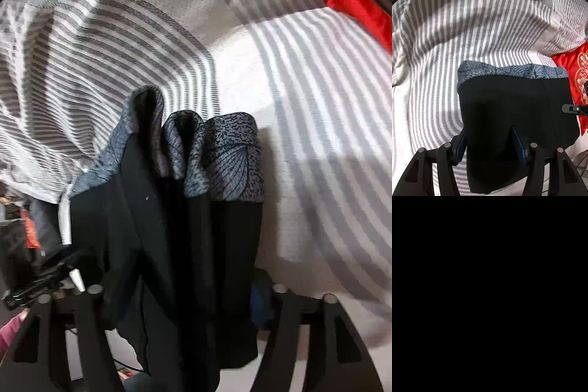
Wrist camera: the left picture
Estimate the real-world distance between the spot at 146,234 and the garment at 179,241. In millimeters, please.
20
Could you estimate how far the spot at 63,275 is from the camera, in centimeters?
17.2
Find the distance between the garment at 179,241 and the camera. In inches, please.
3.6
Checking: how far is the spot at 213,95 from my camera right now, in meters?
0.170
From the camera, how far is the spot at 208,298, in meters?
0.081
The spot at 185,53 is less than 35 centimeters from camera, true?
Yes
